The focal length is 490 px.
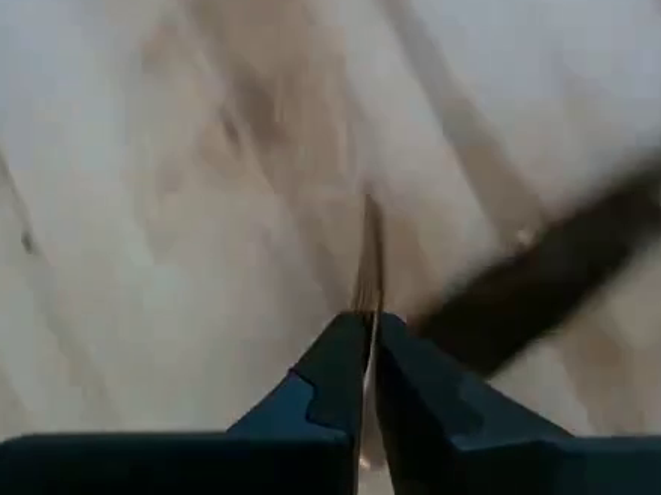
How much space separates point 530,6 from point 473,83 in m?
0.017

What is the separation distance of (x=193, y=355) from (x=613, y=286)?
10.7 cm

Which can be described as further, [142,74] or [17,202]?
[17,202]

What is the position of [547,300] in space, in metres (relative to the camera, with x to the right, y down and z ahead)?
(0.045, 0.011, 0.102)

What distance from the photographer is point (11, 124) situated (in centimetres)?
15.4

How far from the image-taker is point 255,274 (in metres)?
0.128

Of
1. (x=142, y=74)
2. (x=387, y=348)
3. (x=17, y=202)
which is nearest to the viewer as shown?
(x=387, y=348)

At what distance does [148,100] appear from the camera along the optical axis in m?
0.133

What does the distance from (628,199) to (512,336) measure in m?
0.035

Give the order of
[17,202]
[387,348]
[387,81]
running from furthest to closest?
[17,202], [387,81], [387,348]

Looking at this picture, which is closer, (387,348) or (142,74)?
(387,348)

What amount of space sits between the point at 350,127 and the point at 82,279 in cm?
9.9

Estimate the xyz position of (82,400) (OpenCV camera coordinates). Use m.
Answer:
(-0.083, 0.051, 0.162)

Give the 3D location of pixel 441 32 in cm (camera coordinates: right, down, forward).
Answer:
(2.3, -4.5, 10.2)

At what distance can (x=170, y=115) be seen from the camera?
0.131 m

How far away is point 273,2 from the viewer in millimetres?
115

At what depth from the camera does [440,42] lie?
10.2 centimetres

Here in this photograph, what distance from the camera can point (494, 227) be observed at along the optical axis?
0.104 meters

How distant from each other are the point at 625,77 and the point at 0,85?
17.2 centimetres

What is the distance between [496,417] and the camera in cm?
6.2

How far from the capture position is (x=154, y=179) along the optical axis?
0.136 m

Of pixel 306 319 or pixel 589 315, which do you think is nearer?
pixel 589 315

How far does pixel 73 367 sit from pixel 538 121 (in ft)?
0.512
